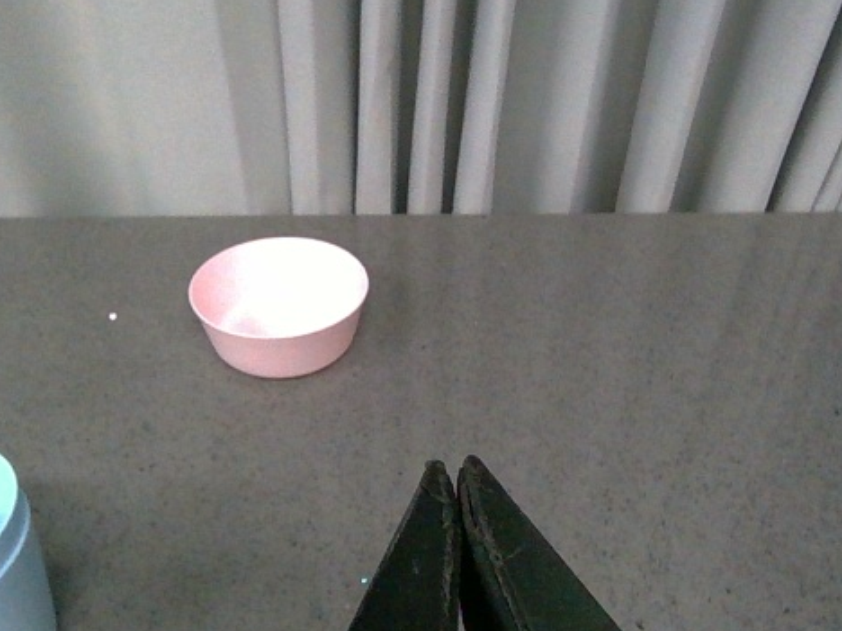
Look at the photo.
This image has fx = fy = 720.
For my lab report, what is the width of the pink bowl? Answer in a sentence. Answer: The width of the pink bowl is 11.1 cm.
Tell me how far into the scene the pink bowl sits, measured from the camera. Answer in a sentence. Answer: The range from the camera to the pink bowl is 53.0 cm.
